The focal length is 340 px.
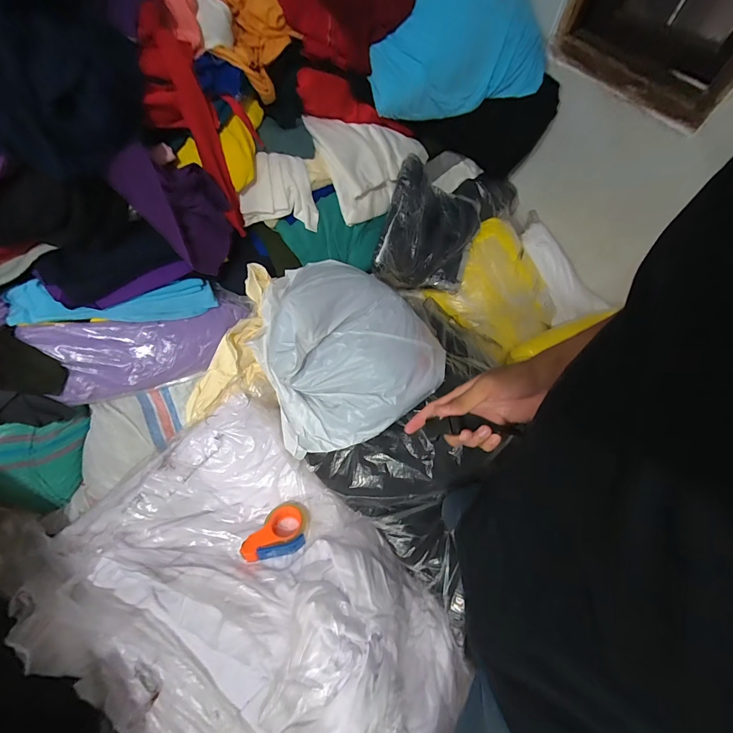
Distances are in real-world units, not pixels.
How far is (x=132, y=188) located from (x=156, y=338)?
36.0cm

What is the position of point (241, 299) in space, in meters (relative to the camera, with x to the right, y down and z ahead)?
(-0.344, -0.186, 0.948)

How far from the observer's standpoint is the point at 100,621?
28.59 inches

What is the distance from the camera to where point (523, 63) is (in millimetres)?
781

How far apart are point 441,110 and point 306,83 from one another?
0.355 m

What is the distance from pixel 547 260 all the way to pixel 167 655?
59.40 inches

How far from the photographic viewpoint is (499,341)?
3.901ft

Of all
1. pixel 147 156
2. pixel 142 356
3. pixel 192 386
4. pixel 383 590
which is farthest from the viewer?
pixel 192 386

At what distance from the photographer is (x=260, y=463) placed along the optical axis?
925 mm

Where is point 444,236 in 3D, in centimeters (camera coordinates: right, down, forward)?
(26.0, -43.4, 114.2)

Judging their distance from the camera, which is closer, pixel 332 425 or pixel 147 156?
pixel 147 156

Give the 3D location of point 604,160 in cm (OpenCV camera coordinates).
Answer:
(68.2, -58.9, 97.6)

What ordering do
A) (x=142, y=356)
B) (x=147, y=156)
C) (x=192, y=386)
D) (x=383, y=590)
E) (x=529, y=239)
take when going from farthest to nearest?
1. (x=529, y=239)
2. (x=192, y=386)
3. (x=142, y=356)
4. (x=383, y=590)
5. (x=147, y=156)

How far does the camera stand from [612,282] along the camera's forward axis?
3.832 feet

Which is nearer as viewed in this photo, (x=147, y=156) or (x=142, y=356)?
(x=147, y=156)

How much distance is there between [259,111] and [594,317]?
1085mm

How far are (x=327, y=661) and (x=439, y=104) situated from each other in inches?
51.48

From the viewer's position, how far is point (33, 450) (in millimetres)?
846

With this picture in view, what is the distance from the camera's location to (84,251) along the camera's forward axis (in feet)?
2.263

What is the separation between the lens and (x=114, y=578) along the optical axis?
81.6 centimetres

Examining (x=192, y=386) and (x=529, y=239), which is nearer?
(x=192, y=386)

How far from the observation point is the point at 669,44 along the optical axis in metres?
0.751

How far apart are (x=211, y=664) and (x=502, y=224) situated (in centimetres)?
145.9
